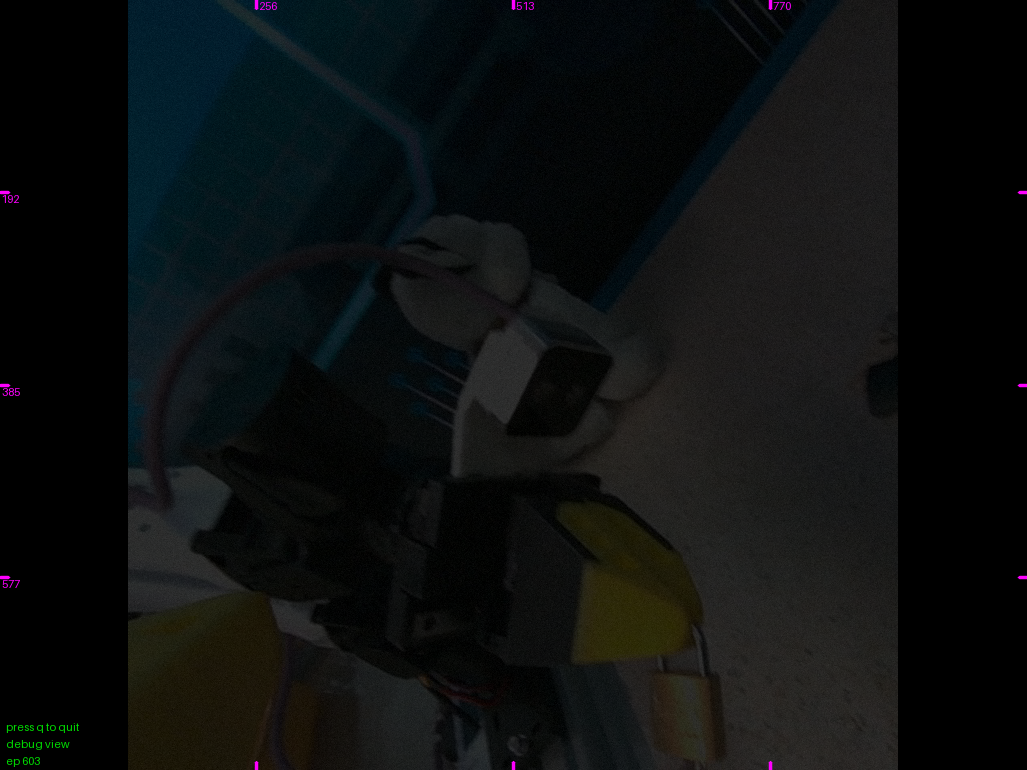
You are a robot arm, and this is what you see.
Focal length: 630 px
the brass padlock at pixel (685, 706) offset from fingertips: Right by 3 centimeters, down by 10 centimeters and forward by 6 centimeters.
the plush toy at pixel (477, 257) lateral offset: Left by 9 centimeters.
